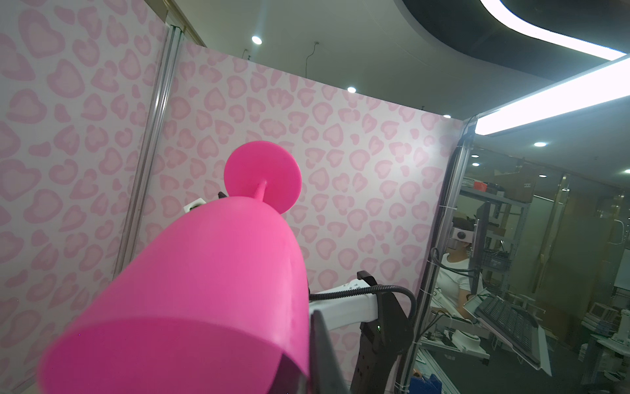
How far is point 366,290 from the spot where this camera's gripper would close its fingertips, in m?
0.34

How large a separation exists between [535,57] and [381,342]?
286.5cm

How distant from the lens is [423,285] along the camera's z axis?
2.492 ft

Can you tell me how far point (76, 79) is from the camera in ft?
1.64

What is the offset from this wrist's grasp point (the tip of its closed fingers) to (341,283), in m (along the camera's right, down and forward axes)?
(0.126, 0.238, 0.692)

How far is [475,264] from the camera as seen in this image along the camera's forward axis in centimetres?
62.9

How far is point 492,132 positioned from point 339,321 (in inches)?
25.16

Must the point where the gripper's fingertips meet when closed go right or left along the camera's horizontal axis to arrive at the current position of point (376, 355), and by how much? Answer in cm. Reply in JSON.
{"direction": "right", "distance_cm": 12.8}

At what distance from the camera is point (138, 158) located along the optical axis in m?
0.72

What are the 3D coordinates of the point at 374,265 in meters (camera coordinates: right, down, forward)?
(0.241, 0.229, 0.783)

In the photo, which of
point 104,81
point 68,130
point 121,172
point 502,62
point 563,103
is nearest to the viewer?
point 563,103

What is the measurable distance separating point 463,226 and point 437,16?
2.01 meters

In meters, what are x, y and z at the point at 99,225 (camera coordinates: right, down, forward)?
(-0.599, 0.076, 0.638)

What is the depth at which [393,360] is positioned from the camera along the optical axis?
0.40 meters

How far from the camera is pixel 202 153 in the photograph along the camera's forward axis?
0.76m

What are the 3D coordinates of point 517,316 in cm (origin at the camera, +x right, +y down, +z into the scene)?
(68.5, 36.2, 71.2)

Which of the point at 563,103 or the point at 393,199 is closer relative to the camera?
the point at 563,103

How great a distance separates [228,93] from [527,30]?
84.88 inches

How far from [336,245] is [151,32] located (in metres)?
0.85

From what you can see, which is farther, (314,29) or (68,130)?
(314,29)

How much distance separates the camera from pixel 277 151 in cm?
16.8

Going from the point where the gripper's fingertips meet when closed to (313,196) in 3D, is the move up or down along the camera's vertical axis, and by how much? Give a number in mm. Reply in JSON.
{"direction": "up", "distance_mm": 53}

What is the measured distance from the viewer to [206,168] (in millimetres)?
763

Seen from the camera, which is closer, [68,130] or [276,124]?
[68,130]

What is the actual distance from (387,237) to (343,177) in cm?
25.4

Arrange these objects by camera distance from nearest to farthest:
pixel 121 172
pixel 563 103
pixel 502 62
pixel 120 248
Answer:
1. pixel 563 103
2. pixel 121 172
3. pixel 120 248
4. pixel 502 62

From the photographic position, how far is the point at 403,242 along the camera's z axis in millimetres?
779
